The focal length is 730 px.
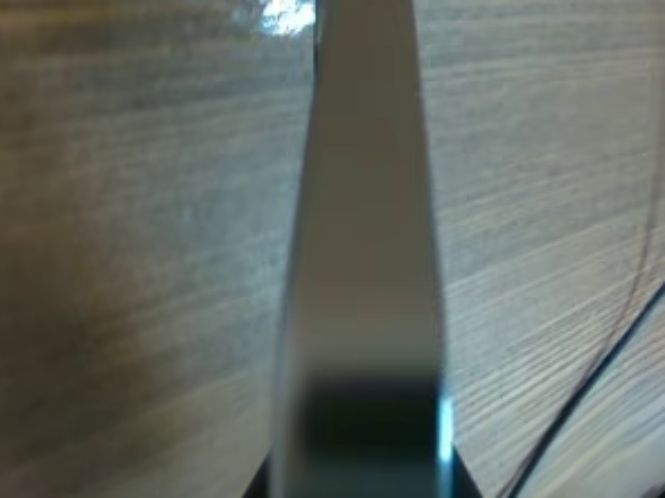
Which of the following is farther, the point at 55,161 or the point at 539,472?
the point at 539,472

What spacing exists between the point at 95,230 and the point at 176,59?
3.3 centimetres

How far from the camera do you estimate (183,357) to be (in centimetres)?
15.5

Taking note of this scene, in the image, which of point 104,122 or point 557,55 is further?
point 557,55

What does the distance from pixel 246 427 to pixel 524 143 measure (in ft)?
0.35

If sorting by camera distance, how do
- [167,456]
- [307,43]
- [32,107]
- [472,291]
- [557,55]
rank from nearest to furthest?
[32,107] < [307,43] < [167,456] < [557,55] < [472,291]

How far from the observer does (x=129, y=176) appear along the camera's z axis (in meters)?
0.13

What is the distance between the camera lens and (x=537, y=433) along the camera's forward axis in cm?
29.9

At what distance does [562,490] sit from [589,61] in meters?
0.22

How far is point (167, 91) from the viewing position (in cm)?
12.6

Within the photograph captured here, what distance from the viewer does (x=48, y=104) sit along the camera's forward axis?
0.11 m

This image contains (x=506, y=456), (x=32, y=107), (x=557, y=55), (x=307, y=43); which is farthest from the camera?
(x=506, y=456)

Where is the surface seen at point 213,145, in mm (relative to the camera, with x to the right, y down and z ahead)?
(-22, -19, 137)

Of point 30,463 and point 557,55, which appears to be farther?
point 557,55

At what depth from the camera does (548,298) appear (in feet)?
0.83

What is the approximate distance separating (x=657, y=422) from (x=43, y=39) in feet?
1.33

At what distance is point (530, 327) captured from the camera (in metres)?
0.26

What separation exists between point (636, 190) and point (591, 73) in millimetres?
71

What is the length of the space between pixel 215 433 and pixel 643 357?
0.824 feet

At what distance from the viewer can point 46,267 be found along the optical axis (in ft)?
0.41

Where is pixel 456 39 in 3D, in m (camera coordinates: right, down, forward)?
(0.029, -0.049, 0.167)

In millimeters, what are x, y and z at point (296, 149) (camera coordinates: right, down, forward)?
(-7, -20, 150)

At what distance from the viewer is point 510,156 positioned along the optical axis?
20.2cm
